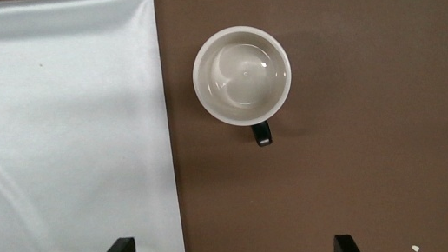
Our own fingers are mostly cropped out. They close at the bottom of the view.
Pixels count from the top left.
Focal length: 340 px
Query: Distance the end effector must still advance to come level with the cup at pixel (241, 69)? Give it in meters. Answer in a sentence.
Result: The cup at pixel (241, 69) lies ahead of the gripper tips, along the gripper axis, by 0.26 meters.
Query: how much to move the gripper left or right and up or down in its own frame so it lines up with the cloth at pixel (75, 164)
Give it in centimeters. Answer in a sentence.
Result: It's 22 centimeters to the left and 3 centimeters down in the gripper's frame.
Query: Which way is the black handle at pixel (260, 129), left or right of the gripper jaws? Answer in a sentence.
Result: With the gripper as reference, the black handle at pixel (260, 129) sits to the right.
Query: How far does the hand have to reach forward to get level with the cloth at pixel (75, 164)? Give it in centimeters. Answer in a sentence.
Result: Projected onto the approach axis, the distance from the fingertips to the cloth at pixel (75, 164) comes to 27 centimeters.
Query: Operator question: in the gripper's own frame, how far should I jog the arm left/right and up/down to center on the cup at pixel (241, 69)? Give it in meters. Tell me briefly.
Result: Go 0.01 meters to the left and 0.09 meters up.
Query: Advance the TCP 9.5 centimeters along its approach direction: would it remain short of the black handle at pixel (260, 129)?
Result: yes
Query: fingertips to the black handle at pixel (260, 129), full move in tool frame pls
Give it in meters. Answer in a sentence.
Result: Go 0.02 meters to the right, 0.02 meters up and 0.23 meters forward.
